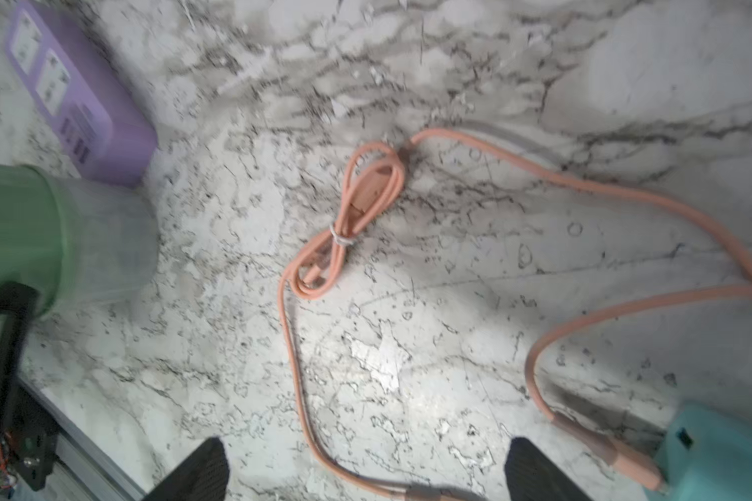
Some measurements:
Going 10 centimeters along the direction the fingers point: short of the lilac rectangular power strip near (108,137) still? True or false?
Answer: True.
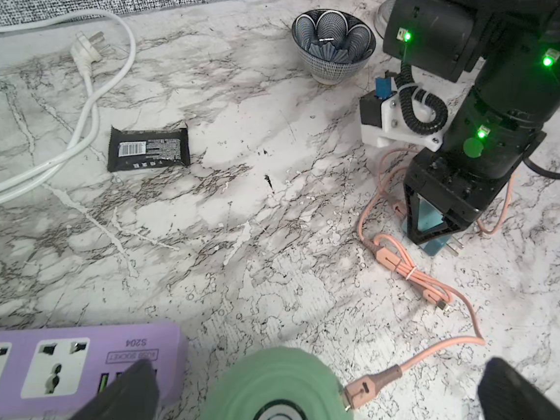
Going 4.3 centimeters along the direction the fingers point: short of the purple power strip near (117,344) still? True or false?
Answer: True.
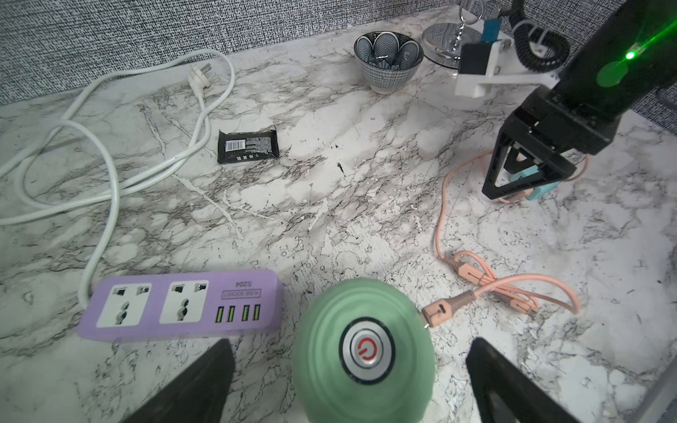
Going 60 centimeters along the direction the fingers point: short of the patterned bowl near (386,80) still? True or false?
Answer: False.
